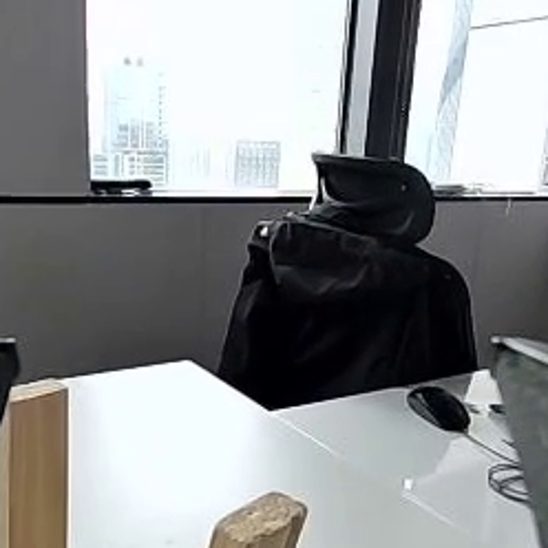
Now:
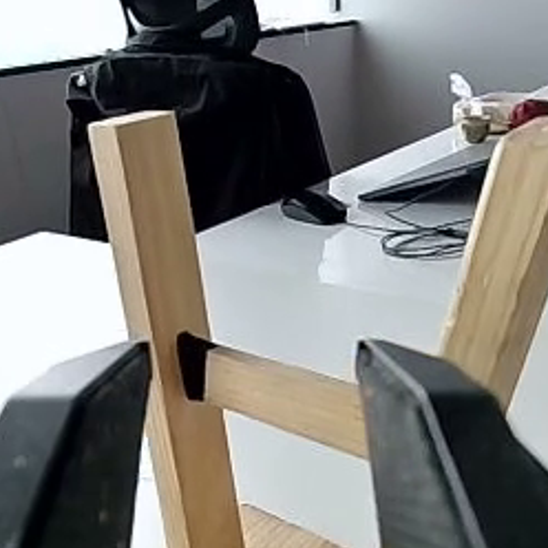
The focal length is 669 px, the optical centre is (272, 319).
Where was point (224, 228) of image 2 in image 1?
[340, 405]
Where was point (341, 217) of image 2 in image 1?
[461, 426]
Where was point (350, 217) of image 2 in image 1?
[472, 428]
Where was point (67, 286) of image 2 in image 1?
[181, 429]
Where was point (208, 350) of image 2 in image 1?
moved
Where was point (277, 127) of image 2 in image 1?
[424, 316]
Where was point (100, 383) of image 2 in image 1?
on the gripper
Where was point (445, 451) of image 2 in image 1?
on the gripper
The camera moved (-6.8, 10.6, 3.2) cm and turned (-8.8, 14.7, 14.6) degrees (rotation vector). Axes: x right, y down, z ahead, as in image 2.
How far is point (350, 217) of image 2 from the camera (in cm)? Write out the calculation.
Same point in image 1: (472, 428)
Lens distortion: small
With the camera's turn undone = (472, 428) rotated by (8.8, -14.7, -14.6) degrees = (302, 293)
Parallax in y = 293 − 217 = 76 px
Pixels from centre = 293 − 319 = -26 px
Depth = (focal length × move down − pixels from centre × move ahead) ÷ parallax = (669 × 10.6 − (-26) × 3.2) ÷ 76 = (7091.4 − (-83.2)) ÷ 76 = 7174.6 ÷ 76 = 94.4 cm
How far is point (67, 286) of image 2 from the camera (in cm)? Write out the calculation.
Same point in image 1: (181, 429)
Lens distortion: small
With the camera's turn undone = (181, 429) rotated by (8.8, -14.7, -14.6) degrees = (20, 372)
Parallax in y = 372 − 286 = 86 px
Pixels from centre = 372 − 319 = 53 px
Depth = (focal length × move down − pixels from centre × move ahead) ÷ parallax = (669 × 10.6 − 53 × 3.2) ÷ 86 = (7091.4 − 169.6) ÷ 86 = 6921.8 ÷ 86 = 80.5 cm
